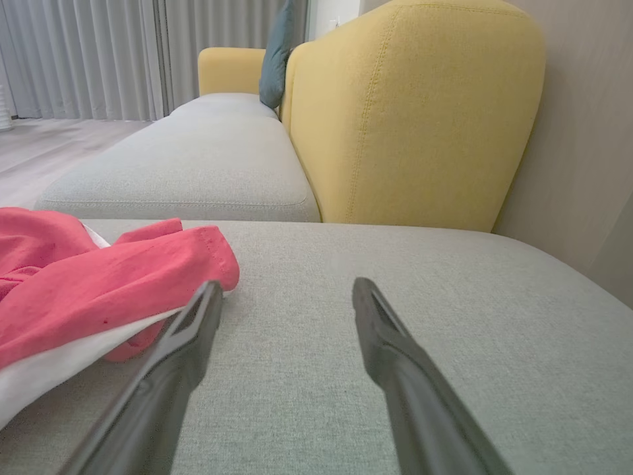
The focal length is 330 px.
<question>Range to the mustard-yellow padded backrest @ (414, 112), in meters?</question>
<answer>0.521</answer>
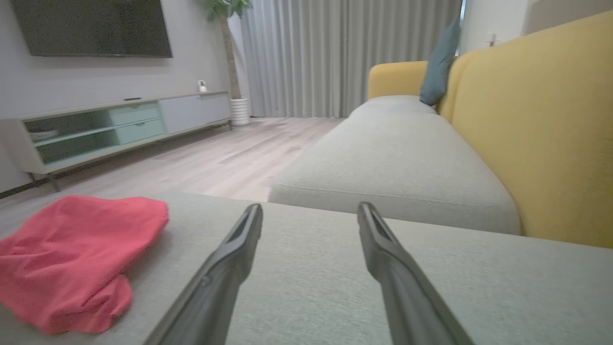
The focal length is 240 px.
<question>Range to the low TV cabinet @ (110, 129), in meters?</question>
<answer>1.821</answer>
